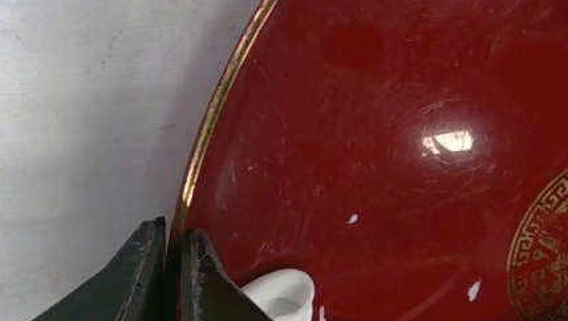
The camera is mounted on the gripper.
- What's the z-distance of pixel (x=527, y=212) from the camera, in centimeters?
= 19.1
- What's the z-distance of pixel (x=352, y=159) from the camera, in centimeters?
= 16.5
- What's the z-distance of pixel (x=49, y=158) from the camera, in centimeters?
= 13.9
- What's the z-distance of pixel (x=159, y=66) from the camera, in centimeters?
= 14.3
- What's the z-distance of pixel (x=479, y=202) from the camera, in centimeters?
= 18.4
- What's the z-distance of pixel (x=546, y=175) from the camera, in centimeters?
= 19.0
